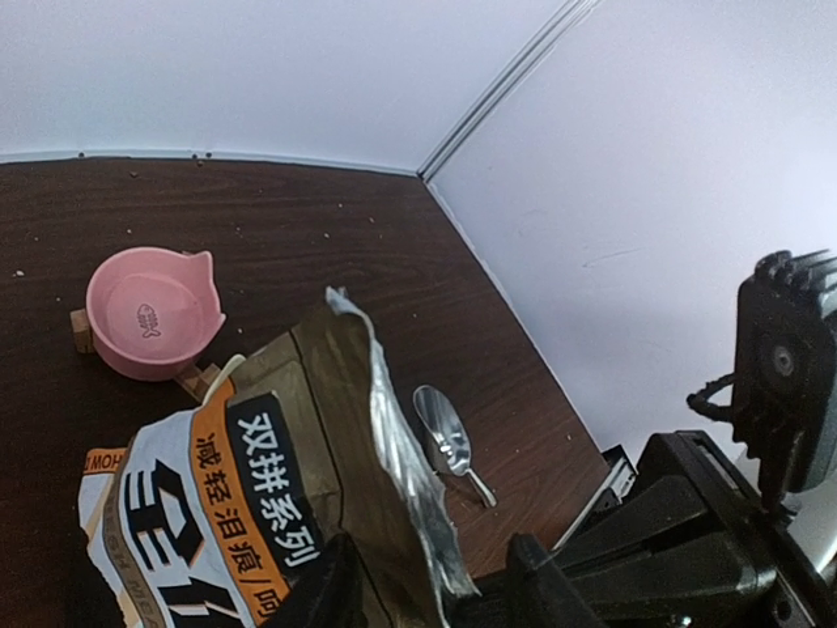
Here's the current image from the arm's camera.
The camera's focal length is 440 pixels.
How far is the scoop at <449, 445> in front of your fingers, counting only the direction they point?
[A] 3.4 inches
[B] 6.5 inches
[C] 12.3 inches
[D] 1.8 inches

[C]

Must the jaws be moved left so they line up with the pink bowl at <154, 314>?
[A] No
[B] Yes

[B]

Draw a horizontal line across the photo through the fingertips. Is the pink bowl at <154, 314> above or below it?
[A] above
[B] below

[A]

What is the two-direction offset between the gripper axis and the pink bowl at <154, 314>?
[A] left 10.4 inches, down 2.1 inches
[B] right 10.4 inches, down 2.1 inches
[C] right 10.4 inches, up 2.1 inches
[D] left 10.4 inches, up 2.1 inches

[A]

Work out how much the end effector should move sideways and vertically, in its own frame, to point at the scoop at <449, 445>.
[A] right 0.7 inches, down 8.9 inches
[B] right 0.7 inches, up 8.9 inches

[A]

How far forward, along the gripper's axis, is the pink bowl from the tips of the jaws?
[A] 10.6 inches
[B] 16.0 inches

[A]

